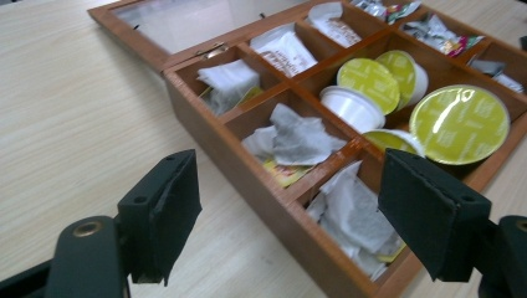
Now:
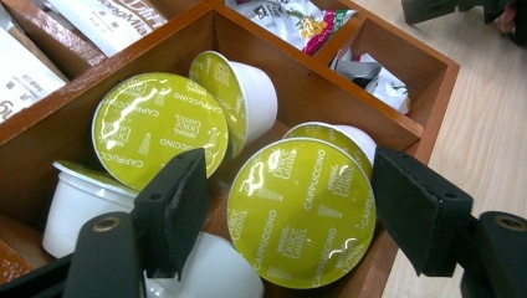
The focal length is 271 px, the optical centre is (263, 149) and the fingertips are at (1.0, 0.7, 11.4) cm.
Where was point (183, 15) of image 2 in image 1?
[376, 33]
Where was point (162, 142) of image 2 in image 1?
[368, 90]
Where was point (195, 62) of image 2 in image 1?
[379, 58]
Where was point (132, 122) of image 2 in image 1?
[355, 78]
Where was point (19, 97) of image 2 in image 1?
[298, 64]
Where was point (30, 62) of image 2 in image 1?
[302, 50]
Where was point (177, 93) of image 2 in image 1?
[374, 69]
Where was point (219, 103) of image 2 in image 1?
[395, 78]
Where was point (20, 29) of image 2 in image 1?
[297, 35]
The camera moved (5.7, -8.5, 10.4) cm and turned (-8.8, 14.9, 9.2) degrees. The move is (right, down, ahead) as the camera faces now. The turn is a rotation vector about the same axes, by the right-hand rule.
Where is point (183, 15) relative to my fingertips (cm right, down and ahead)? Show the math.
In image 1: (376, 33)
Lens distortion: small
Corrected for the turn = (376, 33) rotated by (8.8, -14.9, -9.2) degrees = (283, -22)
Disparity in x = 283 - 183 = 100 px
Pixels from centre = 283 - 263 = 20 px
Depth = (focal length * move right - pixels from centre * move ahead) / disparity = (271 * 5.7 - 20 * 10.4) / 100 = (1544.7 - 208) / 100 = 1336.7 / 100 = 13.4 cm
Right of the camera = (x - centre x) * depth / focal length = (183 - 263) * 13.4 / 271 = -4.0 cm
Down from the camera = (y - centre y) * depth / focal length = (15 - 149) * 13.4 / 271 = -6.6 cm
From the fingertips = (right, down, depth) - fingertips = (-4.0, -6.6, 13.4) - (1.0, 0.7, 11.4) = (-5.0, -7.3, 2.0) cm
Would the fingertips close on that exact spot? no
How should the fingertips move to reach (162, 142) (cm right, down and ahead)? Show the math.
In image 1: (368, 90)
Lens distortion: small
Corrected for the turn = (368, 90) rotated by (8.8, -14.9, -9.2) degrees = (282, 39)
Disparity in x = 282 - 162 = 120 px
Pixels from centre = 282 - 263 = 19 px
Depth = (focal length * move right - pixels from centre * move ahead) / disparity = (271 * 5.7 - 19 * 10.4) / 120 = (1544.7 - 197.6) / 120 = 1347.1 / 120 = 11.2 cm
Right of the camera = (x - centre x) * depth / focal length = (162 - 263) * 11.2 / 271 = -4.2 cm
Down from the camera = (y - centre y) * depth / focal length = (142 - 149) * 11.2 / 271 = -0.3 cm
From the fingertips = (right, down, depth) - fingertips = (-4.2, -0.3, 11.2) - (1.0, 0.7, 11.4) = (-5.2, -1.0, -0.2) cm
Would the fingertips close on that exact spot? no
